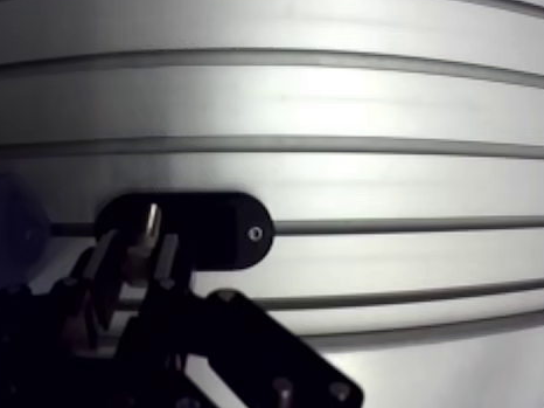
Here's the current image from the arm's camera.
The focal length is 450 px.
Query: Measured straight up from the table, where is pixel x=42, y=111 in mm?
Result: It's 0 millimetres up.
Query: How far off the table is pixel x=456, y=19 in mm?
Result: It's 0 millimetres up.
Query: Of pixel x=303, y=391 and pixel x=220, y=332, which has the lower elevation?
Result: It's pixel x=220, y=332.
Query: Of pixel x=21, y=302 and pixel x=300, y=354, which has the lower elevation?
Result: It's pixel x=21, y=302.
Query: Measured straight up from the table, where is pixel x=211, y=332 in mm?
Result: Its height is 139 millimetres.
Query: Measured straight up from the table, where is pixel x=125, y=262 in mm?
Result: It's 92 millimetres up.
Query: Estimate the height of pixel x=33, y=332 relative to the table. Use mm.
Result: Its height is 157 millimetres.
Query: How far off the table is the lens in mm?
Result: It's 254 millimetres up.
